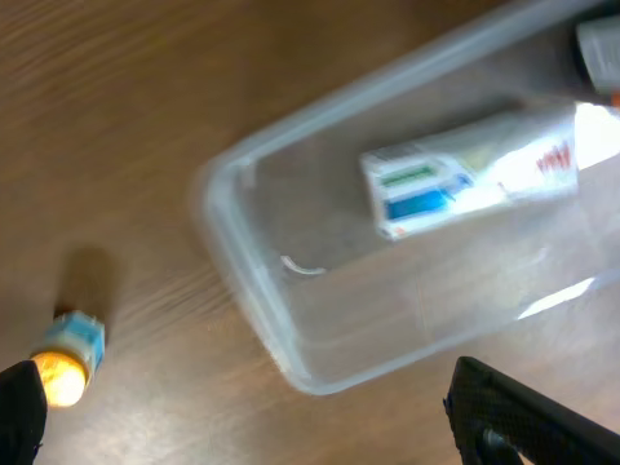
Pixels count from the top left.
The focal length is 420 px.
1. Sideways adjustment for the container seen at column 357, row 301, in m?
Right by 0.079 m
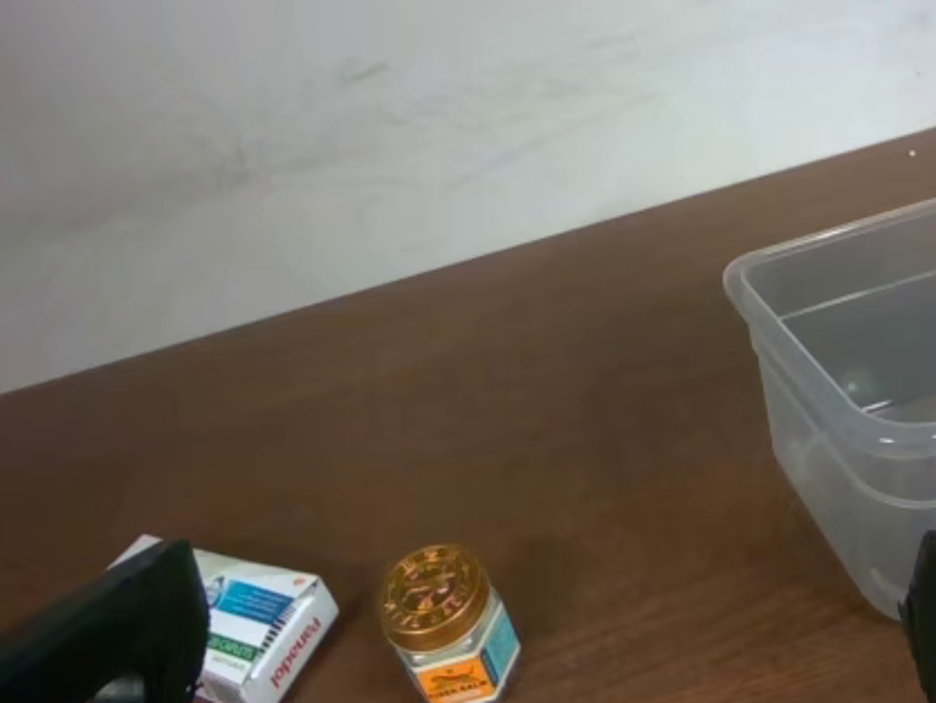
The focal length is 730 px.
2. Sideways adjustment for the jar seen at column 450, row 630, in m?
Left by 0.039 m
